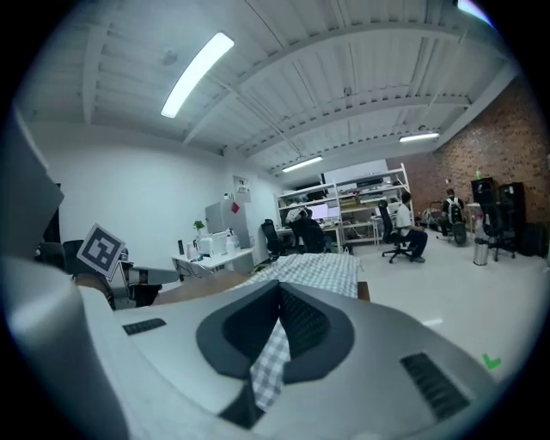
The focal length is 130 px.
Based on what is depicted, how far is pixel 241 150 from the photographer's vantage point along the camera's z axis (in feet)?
9.457

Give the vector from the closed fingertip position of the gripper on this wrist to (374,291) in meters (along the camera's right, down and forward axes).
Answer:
(1.200, 0.842, 1.150)

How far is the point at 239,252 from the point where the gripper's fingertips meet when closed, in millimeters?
1418

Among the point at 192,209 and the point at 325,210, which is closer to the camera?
the point at 192,209

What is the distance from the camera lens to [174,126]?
154.6 centimetres

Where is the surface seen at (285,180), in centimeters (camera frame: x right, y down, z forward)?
(28.2, -145.8, 460.5)

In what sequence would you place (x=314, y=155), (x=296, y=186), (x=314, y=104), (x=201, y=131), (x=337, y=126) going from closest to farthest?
(x=314, y=104)
(x=201, y=131)
(x=337, y=126)
(x=314, y=155)
(x=296, y=186)

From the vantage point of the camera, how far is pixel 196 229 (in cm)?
194.2

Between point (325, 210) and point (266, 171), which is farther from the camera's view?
point (266, 171)

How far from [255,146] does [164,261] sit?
291.3 centimetres

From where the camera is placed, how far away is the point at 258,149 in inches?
109.56

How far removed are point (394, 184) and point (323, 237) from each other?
2.699 metres

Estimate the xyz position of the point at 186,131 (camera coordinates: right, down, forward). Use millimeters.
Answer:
(-1597, -1555, 1714)

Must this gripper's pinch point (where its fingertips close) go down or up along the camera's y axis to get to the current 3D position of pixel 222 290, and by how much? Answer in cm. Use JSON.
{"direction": "down", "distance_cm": 33.3}

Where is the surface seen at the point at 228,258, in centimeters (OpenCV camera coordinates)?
(-49.7, 38.5, 120.8)

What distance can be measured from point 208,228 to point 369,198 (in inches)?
150.50

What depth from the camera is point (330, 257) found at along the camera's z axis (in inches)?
22.60

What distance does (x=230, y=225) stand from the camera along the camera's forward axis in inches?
77.12

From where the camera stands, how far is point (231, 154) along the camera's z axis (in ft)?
8.519

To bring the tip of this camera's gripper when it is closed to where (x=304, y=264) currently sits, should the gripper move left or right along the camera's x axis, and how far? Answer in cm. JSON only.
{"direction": "right", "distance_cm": 12.8}

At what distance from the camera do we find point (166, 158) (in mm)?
1572

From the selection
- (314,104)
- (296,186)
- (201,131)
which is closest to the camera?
(314,104)

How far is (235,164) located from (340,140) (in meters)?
2.755

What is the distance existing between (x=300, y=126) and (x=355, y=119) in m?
1.194

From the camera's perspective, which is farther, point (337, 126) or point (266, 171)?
point (266, 171)

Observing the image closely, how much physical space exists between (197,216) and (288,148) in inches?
106.34

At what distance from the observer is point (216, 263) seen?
41.60 inches
